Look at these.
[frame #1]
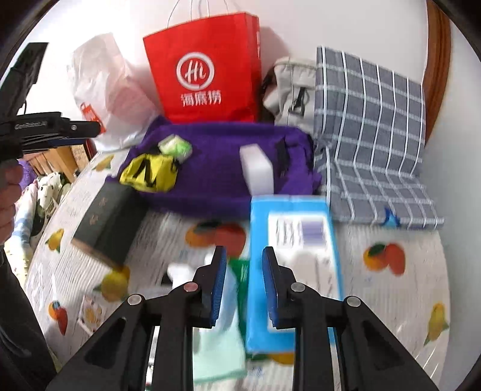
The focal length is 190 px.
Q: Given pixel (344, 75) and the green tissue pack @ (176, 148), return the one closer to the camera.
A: pixel (344, 75)
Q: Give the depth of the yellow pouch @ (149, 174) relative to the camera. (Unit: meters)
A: 0.300
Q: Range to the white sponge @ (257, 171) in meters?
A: 0.226
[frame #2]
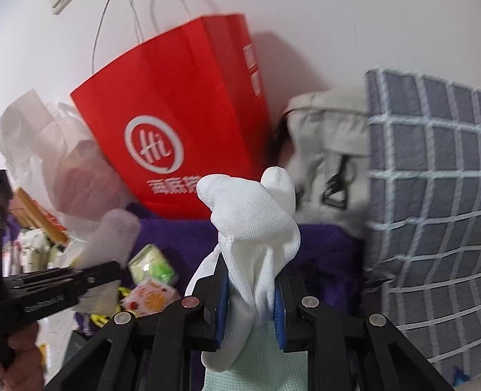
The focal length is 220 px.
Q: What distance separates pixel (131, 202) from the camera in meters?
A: 0.372
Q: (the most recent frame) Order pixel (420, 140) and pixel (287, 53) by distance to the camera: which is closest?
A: pixel (420, 140)
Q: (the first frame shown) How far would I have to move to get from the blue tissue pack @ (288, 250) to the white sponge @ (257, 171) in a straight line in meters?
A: 0.105
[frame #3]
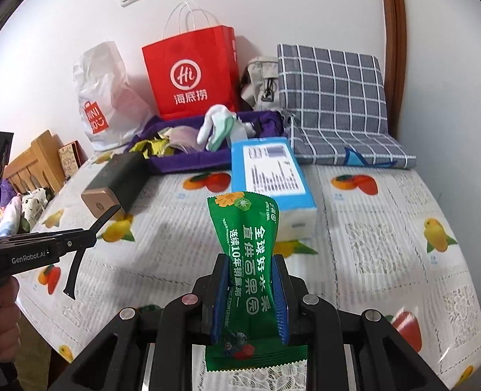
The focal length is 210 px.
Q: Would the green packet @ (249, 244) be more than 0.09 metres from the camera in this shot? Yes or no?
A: yes
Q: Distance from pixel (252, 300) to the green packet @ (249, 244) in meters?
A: 0.035
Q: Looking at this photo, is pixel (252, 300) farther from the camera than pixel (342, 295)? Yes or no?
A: no
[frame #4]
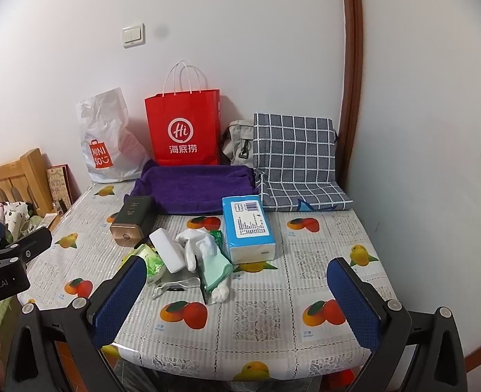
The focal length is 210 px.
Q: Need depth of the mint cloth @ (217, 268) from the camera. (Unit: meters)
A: 0.384
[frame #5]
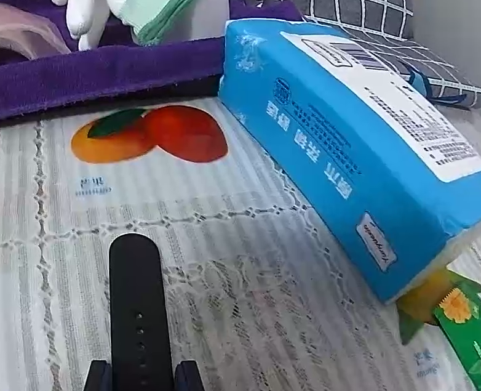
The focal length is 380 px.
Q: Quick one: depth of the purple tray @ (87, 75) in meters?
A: 0.188
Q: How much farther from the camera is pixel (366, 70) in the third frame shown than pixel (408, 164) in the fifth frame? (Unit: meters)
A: 0.230
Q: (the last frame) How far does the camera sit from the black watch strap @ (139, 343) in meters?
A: 0.118
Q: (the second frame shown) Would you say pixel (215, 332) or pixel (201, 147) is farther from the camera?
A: pixel (201, 147)
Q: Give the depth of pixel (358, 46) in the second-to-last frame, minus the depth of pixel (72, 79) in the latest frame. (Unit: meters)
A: 0.361
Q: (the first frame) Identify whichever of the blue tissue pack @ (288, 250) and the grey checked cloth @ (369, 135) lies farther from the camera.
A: grey checked cloth
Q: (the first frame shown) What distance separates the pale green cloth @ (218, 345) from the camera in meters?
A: 0.143
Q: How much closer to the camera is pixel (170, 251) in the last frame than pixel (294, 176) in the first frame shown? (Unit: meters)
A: 0.095
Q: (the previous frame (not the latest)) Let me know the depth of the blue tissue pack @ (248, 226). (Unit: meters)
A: 0.426
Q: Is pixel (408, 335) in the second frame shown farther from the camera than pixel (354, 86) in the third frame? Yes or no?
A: no
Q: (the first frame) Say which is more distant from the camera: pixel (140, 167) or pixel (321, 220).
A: pixel (140, 167)
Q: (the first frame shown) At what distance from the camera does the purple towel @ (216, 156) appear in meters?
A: 0.346
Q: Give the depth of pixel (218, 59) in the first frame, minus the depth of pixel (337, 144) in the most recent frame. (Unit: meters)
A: 0.110
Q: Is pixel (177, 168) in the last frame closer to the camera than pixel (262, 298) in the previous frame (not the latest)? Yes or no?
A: yes
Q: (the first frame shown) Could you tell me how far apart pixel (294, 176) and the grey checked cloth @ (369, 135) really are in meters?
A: 0.181
